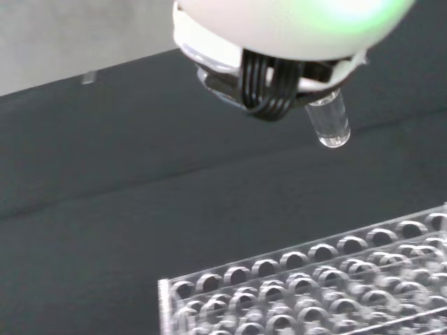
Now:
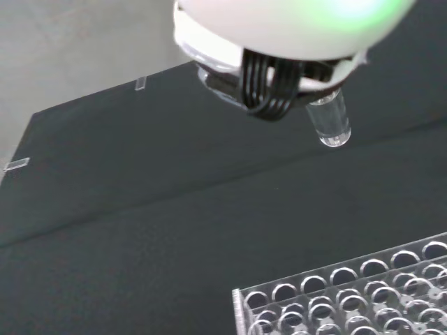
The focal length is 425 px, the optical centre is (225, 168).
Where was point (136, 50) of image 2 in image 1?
[89, 44]
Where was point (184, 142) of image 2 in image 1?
[128, 137]
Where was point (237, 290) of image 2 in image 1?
[163, 280]
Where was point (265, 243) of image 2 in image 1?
[200, 237]
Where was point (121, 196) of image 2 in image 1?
[60, 189]
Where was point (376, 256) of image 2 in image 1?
[297, 248]
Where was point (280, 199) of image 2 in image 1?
[218, 194]
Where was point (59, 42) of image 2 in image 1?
[8, 32]
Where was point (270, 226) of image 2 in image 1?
[206, 220]
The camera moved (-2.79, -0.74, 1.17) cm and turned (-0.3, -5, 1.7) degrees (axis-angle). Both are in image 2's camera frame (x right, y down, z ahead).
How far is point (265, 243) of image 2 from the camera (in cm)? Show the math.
Match in image 1: (200, 237)
Lens distortion: small
Without the rotation = (200, 237) rotated by (0.3, 5, -1.7) degrees = (239, 235)
Shift in x = 239 - 265 = -26 px
Pixels from centre = 239 - 225 = 14 px
Depth = (focal length · move right - pixels from centre · move ahead) / shift = (425 · (-2.79) - 14 · 1.17) / (-26) = (-1185.75 - 16.38) / (-26) = -1202.13 / (-26) = 46.2 cm
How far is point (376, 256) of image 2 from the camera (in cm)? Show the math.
Match in image 1: (297, 248)
Lens distortion: small
Without the rotation = (297, 248) rotated by (0.3, 5, -1.7) degrees = (338, 244)
Shift in x = 338 - 376 = -38 px
Pixels from centre = 338 - 225 = 113 px
Depth = (focal length · move right - pixels from centre · move ahead) / shift = (425 · (-2.79) - 113 · 1.17) / (-38) = (-1185.75 - 132.21) / (-38) = -1317.96 / (-38) = 34.7 cm
